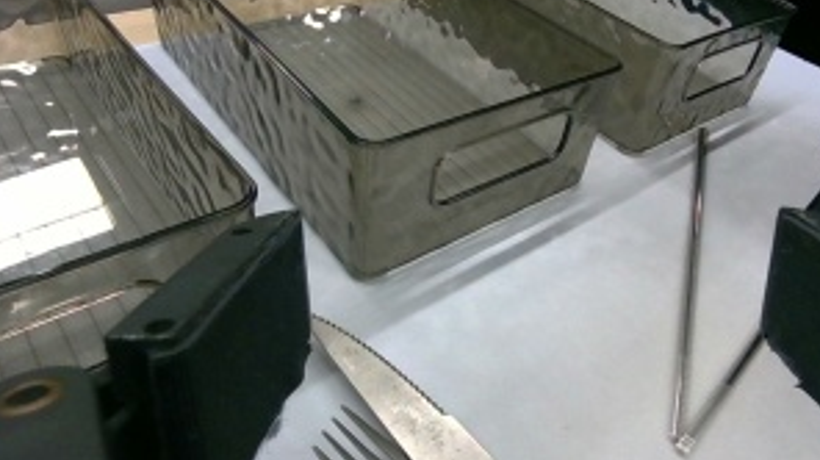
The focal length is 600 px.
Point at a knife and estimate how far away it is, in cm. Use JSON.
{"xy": [452, 458], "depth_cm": 20.0}
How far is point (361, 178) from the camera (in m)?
0.23
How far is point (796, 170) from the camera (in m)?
0.40
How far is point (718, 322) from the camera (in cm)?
28.1
